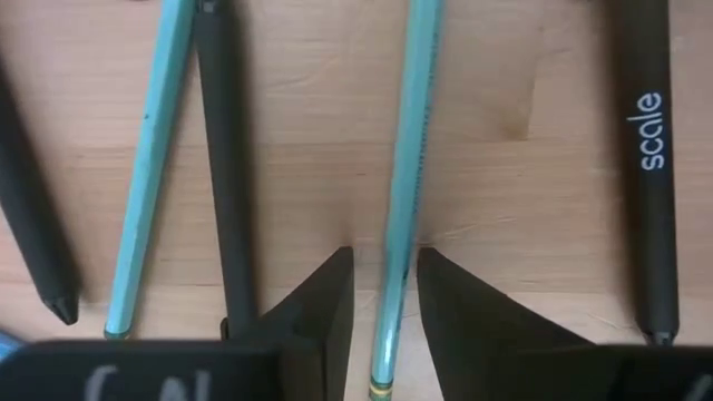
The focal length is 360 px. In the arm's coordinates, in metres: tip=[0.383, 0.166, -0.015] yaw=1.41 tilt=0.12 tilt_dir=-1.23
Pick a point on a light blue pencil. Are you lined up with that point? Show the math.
Light blue pencil: pixel (403, 191)
Going straight down, the gripper lands at: (389, 259)
Offset right in the picture ≈ 0.003 m
Offset up in the picture ≈ 0.026 m
Picture right, in the arm's axes = (cos(yaw), sin(yaw)) = (cos(1.41), sin(1.41)) = (0.160, 0.987)
Picture up, in the arm's axes = (-sin(yaw), cos(yaw)) = (-0.987, 0.160)
Move = offset right × picture right + offset up × picture up = 0.003 × (0.160, 0.987) + 0.026 × (-0.987, 0.160) = (-0.025, 0.007) m
New position = tip + move = (0.383, 0.166) + (-0.025, 0.007) = (0.358, 0.173) m
Distance to move = √((-0.025)² + 0.007²) = 0.026 m
Lined up (within 0.02 m)? 0.026 ≥ 0.02, so no
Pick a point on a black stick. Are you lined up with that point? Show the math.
Black stick: pixel (223, 156)
Going straight down, the gripper lands at: (389, 259)
Offset right in the picture ≈ -0.042 m
Offset up in the picture ≈ 0.035 m
Picture right, in the arm's axes = (cos(yaw), sin(yaw)) = (cos(1.41), sin(1.41)) = (0.160, 0.987)
Picture up, in the arm's axes = (-sin(yaw), cos(yaw)) = (-0.987, 0.160)
Move = offset right × picture right + offset up × picture up = -0.042 × (0.160, 0.987) + 0.035 × (-0.987, 0.160) = (-0.041, -0.036) m
New position = tip + move = (0.383, 0.166) + (-0.041, -0.036) = (0.342, 0.130) m
Distance to move = √((-0.041)² + (-0.036)²) = 0.055 m
Lined up (within 0.02 m)? 0.055 ≥ 0.02, so no
